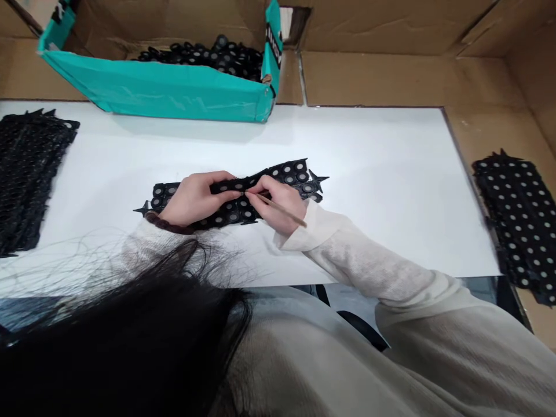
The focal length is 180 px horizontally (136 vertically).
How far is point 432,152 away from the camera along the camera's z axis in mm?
365

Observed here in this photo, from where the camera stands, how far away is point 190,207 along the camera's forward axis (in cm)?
20.3

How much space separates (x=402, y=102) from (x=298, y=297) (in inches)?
21.86

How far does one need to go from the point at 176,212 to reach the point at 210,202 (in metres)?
0.041

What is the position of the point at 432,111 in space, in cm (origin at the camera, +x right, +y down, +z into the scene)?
(29.9, -25.2, 40.0)

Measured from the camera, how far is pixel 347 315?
476 millimetres

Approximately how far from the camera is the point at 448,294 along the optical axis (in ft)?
0.707

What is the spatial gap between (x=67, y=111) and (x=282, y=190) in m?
0.430

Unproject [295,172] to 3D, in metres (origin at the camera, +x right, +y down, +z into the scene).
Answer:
(0.025, -0.077, 0.304)

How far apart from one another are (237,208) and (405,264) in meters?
0.237

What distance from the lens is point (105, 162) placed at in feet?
0.901

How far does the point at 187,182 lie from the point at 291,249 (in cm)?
17.5

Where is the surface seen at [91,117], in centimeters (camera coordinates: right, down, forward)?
(-32.8, -21.2, 29.3)

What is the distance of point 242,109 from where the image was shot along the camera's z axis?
287 mm

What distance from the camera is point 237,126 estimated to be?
0.326 meters

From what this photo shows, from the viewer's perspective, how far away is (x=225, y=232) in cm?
26.7

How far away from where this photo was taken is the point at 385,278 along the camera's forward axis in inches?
9.00

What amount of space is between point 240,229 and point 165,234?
4.18 inches
